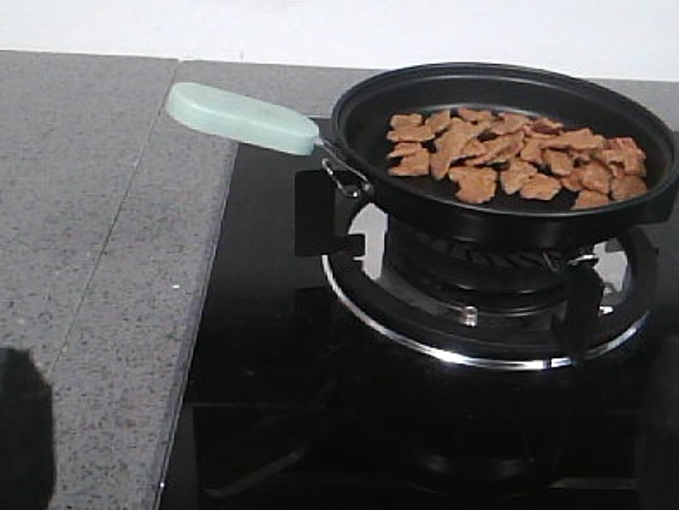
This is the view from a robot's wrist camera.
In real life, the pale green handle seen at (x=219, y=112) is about 6.3 centimetres long.
